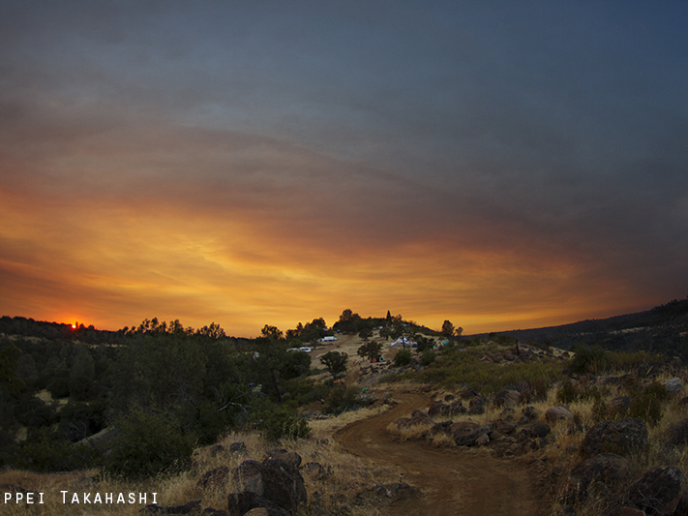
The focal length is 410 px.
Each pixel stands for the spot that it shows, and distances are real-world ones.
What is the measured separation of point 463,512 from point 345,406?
20866 mm

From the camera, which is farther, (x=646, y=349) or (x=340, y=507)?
(x=646, y=349)

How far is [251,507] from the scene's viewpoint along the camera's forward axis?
7571 millimetres

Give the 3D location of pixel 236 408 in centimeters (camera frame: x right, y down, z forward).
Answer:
(-553, 775, 2067)

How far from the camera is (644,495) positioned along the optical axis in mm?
6352

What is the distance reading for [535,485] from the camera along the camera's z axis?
30.2 feet

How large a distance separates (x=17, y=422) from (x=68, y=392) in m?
17.9

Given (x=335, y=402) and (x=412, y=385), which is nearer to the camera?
(x=335, y=402)

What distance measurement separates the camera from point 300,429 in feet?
50.8

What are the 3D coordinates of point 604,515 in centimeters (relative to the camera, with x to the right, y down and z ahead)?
(416, 413, 656)

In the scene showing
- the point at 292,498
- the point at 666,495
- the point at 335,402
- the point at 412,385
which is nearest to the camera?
the point at 666,495

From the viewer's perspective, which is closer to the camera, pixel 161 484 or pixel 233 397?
pixel 161 484

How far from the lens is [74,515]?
8.00 m

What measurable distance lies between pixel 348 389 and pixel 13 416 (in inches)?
2053

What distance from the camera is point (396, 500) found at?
9405mm

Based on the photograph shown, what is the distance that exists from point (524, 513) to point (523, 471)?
105 inches

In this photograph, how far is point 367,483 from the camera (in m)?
10.4

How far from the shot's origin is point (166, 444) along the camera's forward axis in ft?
39.9

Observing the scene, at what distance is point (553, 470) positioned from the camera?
9.18 m

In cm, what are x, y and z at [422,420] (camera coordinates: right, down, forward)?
(344, 720, 1790)

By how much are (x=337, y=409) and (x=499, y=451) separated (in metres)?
17.6

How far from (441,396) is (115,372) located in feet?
132

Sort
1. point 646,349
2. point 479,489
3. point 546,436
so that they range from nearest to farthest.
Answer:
point 479,489, point 546,436, point 646,349
